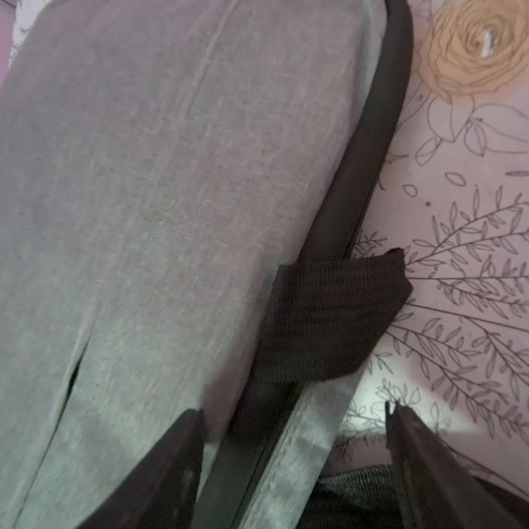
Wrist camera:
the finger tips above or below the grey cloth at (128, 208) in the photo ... below
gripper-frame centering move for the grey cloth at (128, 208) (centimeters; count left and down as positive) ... 6.8, -5.2
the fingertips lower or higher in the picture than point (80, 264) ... lower
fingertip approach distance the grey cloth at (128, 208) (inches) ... 2.0
